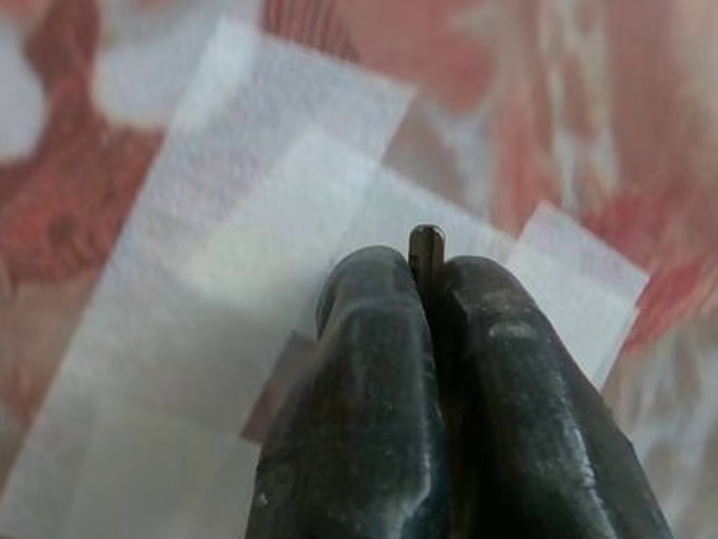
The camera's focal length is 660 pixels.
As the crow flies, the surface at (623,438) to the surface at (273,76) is 2.9 inches.
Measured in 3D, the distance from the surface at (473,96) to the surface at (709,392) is 3.8 inches.
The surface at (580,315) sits 5.4 inches from the camera.
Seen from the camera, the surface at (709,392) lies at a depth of 6.1 inches.
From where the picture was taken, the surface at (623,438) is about 2.6 inches away.
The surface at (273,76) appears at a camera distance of 4.1 inches.
